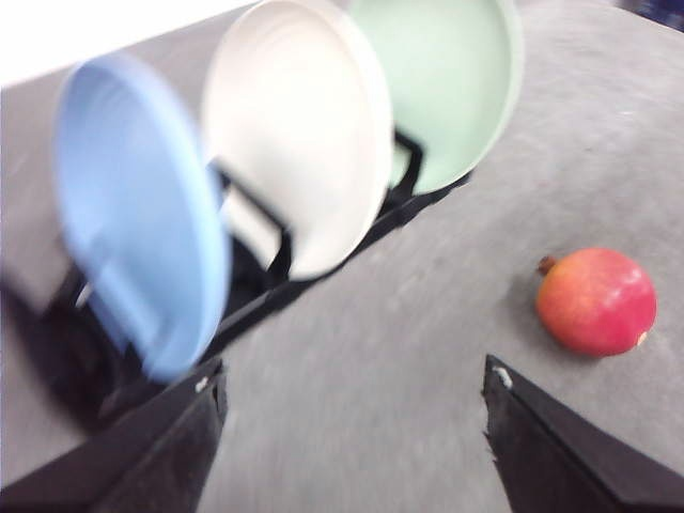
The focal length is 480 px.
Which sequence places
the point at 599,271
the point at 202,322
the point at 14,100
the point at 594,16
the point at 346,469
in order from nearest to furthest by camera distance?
the point at 202,322
the point at 346,469
the point at 599,271
the point at 14,100
the point at 594,16

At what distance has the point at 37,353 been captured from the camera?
300 mm

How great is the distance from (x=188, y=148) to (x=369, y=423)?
0.221 m

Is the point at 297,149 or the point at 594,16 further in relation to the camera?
the point at 594,16

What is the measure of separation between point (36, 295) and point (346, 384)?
0.269m

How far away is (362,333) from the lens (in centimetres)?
39.4

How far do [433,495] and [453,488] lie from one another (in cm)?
1.4

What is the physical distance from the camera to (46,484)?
0.072 meters

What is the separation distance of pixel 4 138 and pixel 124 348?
350 millimetres

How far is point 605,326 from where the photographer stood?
340 millimetres

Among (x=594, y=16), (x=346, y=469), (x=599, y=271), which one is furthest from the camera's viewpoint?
(x=594, y=16)

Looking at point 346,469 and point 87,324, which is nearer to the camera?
point 346,469

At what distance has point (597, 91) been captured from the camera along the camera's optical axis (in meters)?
0.642

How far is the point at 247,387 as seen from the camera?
36.1 cm

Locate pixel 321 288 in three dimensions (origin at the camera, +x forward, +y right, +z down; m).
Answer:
(0.423, -0.030, 0.028)

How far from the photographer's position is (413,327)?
39.9 centimetres

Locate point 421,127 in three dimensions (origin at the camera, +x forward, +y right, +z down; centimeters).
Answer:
(48.0, 6.5, -12.7)

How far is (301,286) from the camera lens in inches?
16.08

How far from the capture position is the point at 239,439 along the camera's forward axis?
1.103 ft

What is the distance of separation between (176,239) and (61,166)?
12.5 centimetres

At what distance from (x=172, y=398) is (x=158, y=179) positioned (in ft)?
0.857

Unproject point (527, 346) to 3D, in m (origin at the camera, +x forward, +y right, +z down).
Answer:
(0.390, 0.137, 0.073)

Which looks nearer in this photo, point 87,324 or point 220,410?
point 220,410
